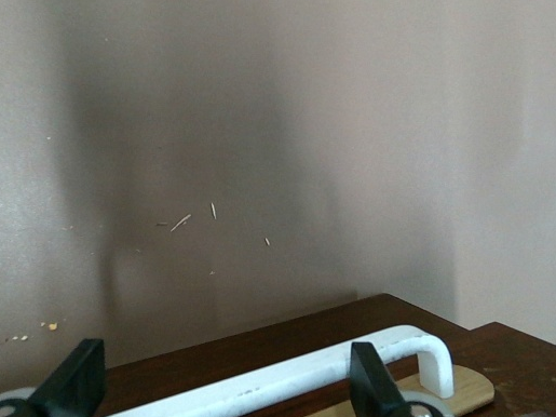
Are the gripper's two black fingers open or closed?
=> Open
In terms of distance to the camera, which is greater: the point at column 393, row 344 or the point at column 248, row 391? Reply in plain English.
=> The point at column 393, row 344 is farther.
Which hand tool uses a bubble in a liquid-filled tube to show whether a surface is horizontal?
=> Spirit level
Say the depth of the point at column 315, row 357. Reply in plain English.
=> Looks like 167 mm.
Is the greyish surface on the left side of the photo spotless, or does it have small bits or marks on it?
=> It has small bits or marks
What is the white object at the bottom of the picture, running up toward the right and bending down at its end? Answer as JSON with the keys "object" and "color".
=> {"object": "handle", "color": "white"}
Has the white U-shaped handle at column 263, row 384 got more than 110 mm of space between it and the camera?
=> yes
